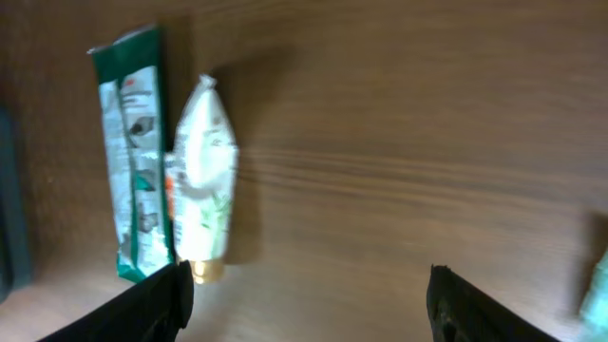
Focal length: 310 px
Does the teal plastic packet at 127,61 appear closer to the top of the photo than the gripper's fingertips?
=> yes
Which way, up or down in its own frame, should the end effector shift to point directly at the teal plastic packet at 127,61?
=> up
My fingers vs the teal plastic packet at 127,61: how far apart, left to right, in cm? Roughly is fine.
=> 21 to the left
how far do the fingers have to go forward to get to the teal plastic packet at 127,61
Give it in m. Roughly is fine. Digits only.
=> 0.31
